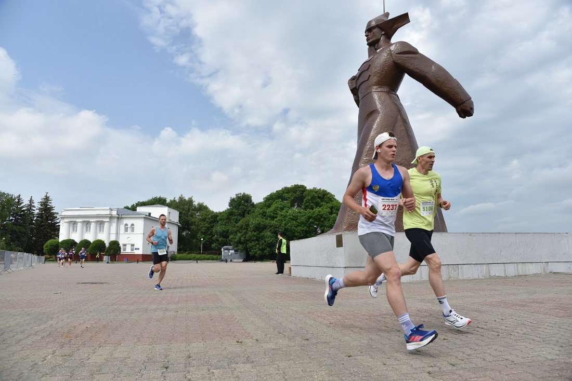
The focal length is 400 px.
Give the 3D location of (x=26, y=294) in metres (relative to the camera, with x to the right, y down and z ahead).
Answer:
(-5.72, 2.29, 8.86)

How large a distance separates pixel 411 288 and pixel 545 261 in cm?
568

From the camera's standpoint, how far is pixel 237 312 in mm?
5598

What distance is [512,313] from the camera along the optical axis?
4977mm

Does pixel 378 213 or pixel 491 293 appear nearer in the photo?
pixel 378 213

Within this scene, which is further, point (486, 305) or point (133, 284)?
point (133, 284)

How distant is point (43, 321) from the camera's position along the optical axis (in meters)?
4.99

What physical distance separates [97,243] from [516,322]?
63114 millimetres

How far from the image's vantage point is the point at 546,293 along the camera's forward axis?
23.1ft

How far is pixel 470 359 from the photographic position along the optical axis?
299 centimetres

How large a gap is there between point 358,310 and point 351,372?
285cm

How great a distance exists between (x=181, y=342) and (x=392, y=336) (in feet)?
6.55

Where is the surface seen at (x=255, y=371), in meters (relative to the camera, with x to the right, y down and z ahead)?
(-0.22, 1.27, 2.79)

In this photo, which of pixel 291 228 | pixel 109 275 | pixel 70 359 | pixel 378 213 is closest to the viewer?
pixel 70 359

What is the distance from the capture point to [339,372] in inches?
108

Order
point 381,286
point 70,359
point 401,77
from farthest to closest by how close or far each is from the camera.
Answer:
point 401,77
point 381,286
point 70,359

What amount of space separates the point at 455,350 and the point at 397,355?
0.53 meters

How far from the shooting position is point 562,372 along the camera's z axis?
8.66 ft

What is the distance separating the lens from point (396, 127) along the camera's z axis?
10414 mm

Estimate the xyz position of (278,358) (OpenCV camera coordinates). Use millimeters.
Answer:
(-59, 1311, 3117)

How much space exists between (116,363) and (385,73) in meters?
9.53

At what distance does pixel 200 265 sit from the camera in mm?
33938

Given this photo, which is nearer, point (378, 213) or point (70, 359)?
point (70, 359)
